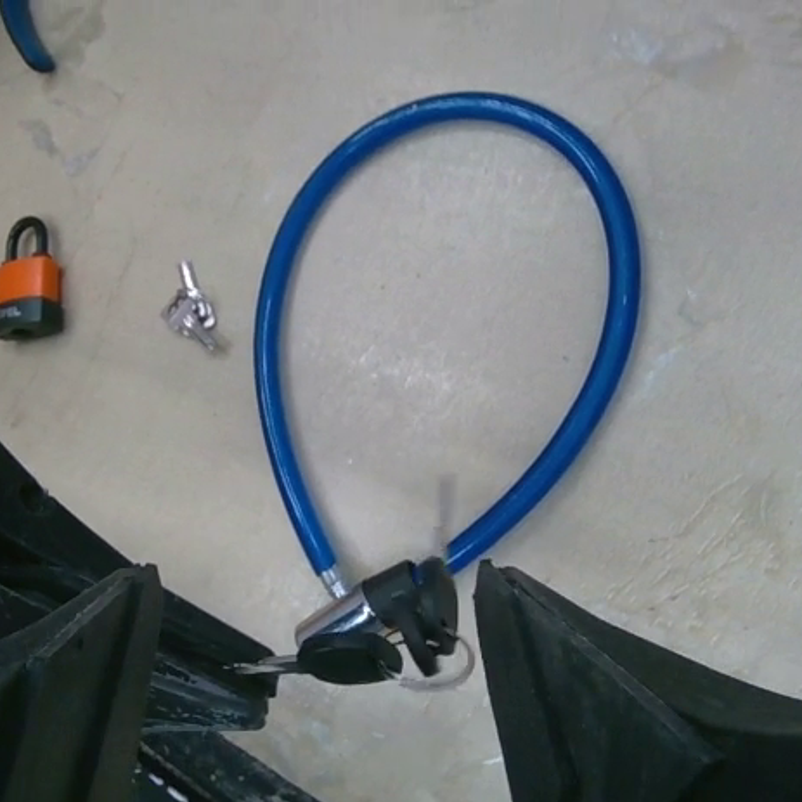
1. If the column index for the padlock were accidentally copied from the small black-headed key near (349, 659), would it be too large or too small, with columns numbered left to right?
Too large
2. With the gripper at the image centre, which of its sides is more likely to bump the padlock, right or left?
Left
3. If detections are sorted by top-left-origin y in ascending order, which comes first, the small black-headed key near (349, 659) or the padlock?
The padlock
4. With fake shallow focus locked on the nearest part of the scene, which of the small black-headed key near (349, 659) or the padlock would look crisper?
The small black-headed key
